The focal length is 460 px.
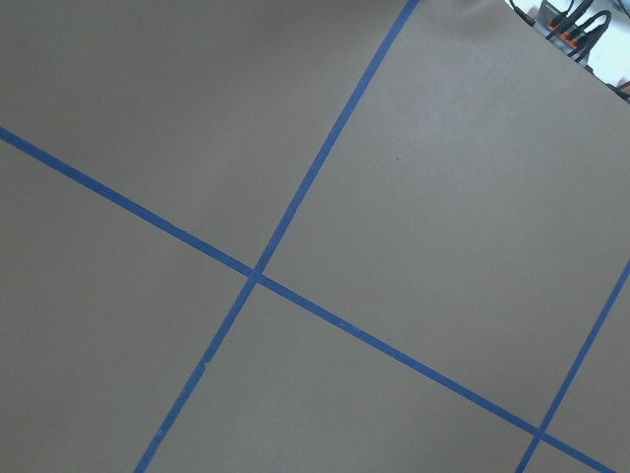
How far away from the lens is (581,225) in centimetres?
54.9

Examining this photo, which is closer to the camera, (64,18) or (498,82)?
(64,18)

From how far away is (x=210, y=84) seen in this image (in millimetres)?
460

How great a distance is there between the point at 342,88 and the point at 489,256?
9.97 inches

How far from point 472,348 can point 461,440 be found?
0.358 ft

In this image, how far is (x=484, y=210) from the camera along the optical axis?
524 mm

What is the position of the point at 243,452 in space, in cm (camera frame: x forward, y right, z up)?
(48.3, -7.6, -22.5)

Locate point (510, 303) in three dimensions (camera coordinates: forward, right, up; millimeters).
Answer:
(536, 228, -75)

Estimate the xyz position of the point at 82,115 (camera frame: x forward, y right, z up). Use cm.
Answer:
(43.9, -22.4, 11.8)

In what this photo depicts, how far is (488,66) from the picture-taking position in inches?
20.35

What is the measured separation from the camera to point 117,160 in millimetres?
447

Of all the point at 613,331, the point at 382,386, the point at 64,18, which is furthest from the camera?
the point at 613,331

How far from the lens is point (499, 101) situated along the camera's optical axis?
0.522 meters

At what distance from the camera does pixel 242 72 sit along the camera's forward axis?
1.529ft

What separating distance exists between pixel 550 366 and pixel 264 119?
17.37 inches

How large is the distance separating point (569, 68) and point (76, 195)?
56.0cm

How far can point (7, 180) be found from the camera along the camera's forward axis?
0.428 metres

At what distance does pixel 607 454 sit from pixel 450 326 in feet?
0.914

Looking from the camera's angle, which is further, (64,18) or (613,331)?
(613,331)

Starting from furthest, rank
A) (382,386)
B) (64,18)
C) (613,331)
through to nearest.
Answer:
(613,331)
(382,386)
(64,18)

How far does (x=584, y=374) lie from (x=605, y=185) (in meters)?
0.232

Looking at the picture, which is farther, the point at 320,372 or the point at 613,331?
the point at 613,331

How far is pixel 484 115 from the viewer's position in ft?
1.702
